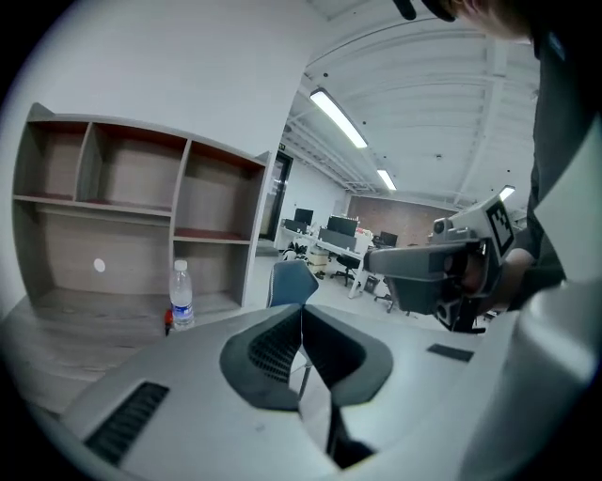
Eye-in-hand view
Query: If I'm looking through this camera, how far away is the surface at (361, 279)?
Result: approx. 110.4in
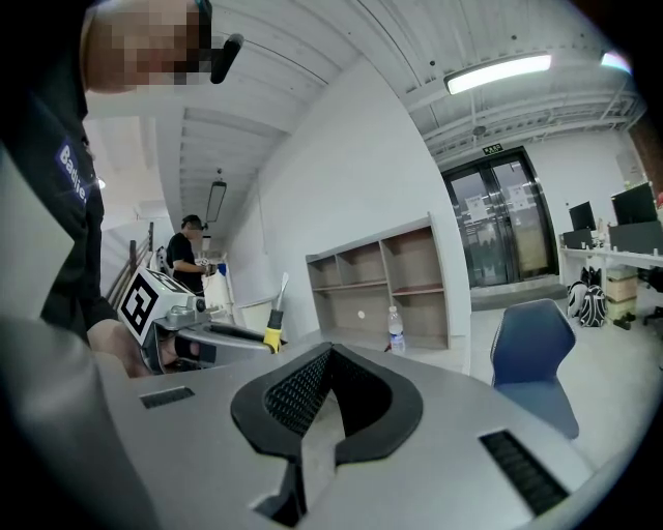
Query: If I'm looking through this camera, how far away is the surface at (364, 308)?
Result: approx. 39.2in
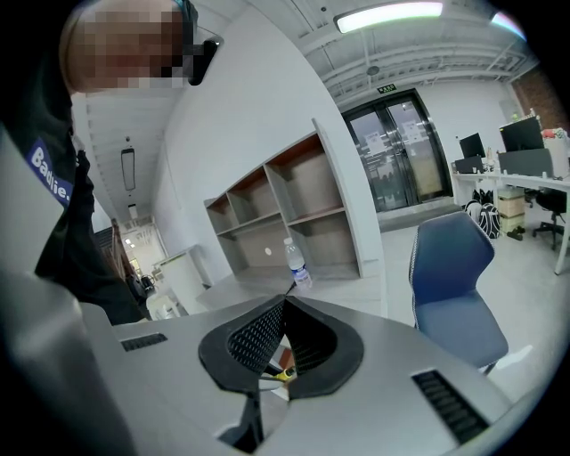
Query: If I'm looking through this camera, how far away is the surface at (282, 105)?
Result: approx. 20.1in
